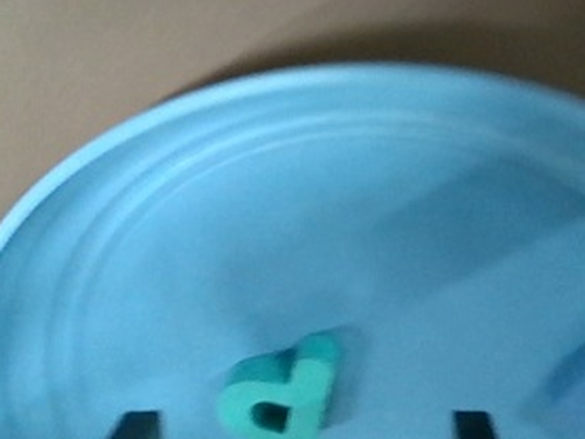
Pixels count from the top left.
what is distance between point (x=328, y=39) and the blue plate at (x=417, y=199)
1.5 inches
